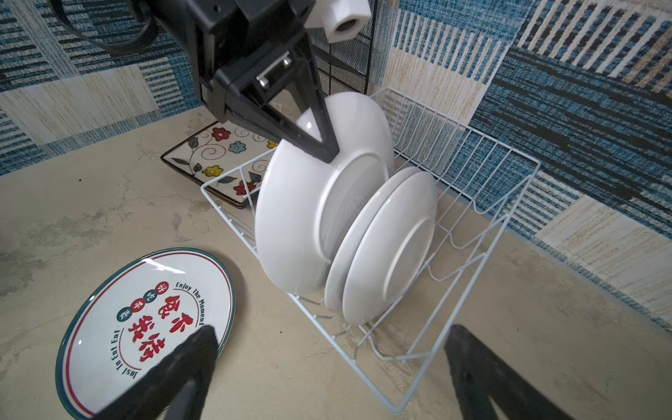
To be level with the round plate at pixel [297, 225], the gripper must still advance 101 mm.
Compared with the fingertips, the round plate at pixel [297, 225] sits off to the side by 29 mm left.
